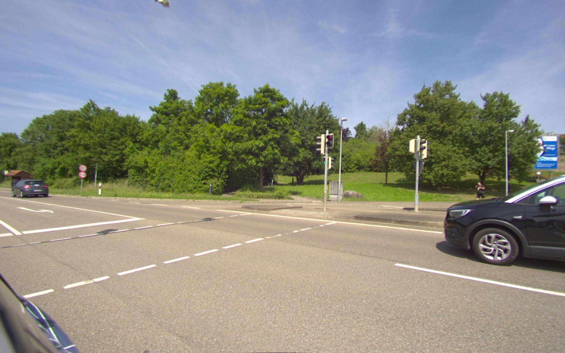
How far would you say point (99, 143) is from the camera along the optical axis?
37872mm

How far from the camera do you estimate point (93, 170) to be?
4056cm

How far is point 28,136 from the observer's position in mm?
55012

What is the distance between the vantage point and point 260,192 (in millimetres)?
26980

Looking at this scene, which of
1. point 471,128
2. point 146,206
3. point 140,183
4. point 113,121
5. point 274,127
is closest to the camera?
point 146,206

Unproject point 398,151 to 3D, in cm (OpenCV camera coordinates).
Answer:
(1460, -283, 3576)

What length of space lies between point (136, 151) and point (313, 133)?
23598 millimetres

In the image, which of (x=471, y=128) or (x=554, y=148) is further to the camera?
(x=554, y=148)

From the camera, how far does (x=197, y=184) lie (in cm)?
2823

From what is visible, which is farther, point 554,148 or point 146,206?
point 554,148

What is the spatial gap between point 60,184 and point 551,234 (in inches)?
2165

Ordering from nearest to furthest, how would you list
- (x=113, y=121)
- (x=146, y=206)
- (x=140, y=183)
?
(x=146, y=206)
(x=140, y=183)
(x=113, y=121)

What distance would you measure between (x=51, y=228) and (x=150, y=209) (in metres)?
5.32

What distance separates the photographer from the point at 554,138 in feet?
120

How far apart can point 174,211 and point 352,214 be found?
7.99 metres

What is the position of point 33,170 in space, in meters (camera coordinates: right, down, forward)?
(-45.58, -0.85, 54.80)

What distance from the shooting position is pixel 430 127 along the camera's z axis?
3233 centimetres

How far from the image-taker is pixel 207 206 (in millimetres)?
16668

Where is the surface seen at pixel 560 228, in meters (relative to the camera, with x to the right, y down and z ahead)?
(4.29, 0.78, 4.45)

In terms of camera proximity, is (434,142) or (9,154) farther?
(9,154)

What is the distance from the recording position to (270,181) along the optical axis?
1879 inches

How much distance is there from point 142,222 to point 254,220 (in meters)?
3.84

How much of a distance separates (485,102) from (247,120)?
26.8 m
